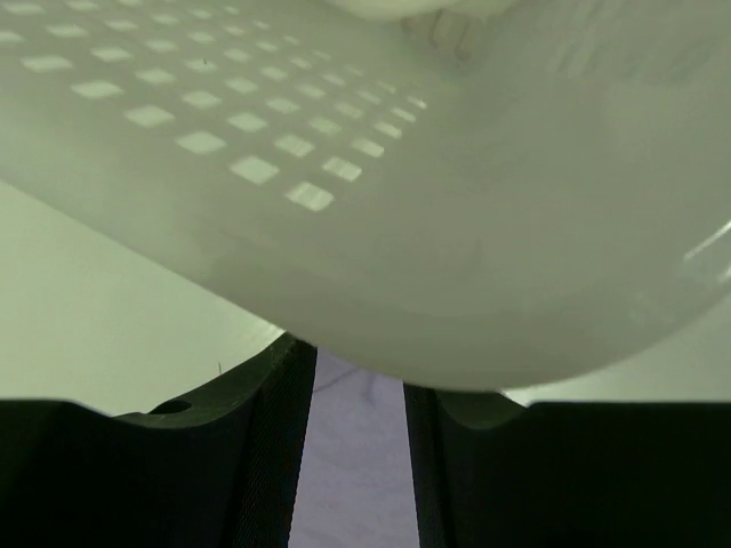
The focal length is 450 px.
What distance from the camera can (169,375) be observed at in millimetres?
214

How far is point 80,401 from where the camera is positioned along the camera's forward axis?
0.770 feet

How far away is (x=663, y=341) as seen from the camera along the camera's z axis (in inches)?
6.12

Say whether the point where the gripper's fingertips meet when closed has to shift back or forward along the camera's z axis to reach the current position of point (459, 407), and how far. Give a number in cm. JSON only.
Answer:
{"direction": "back", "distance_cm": 7.1}

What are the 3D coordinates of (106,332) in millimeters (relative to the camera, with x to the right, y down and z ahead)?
(-130, 30, 215)

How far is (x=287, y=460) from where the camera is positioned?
0.107m

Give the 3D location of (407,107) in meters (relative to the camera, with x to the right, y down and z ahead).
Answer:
(0.011, -0.057, 0.157)

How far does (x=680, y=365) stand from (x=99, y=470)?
0.582ft

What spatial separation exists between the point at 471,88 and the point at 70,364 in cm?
23.2

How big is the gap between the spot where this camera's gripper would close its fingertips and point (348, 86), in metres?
0.085

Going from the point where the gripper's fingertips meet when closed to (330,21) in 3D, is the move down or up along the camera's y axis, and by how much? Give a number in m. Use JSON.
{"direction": "up", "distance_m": 0.108}

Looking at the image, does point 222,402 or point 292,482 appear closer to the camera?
point 222,402

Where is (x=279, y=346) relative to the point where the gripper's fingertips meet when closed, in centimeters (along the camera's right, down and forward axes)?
(-2.0, 0.1, -3.0)

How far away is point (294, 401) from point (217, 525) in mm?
47

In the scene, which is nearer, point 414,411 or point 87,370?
point 414,411

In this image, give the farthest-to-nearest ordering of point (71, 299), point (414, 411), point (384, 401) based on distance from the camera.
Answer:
1. point (71, 299)
2. point (384, 401)
3. point (414, 411)

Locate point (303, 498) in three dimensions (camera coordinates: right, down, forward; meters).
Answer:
(-0.036, 0.112, 0.220)

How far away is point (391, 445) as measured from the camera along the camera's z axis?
0.647 ft

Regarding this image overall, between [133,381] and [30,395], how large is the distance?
73 mm

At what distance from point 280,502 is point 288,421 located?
0.058 feet

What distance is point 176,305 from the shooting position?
0.655 ft

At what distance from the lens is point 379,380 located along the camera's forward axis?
18.8 centimetres

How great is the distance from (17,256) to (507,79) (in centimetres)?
23.2

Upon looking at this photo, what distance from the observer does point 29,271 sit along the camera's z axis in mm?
214

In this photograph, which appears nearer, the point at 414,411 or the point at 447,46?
the point at 414,411

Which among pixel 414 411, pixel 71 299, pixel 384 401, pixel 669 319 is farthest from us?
pixel 71 299

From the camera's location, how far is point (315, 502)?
219 mm
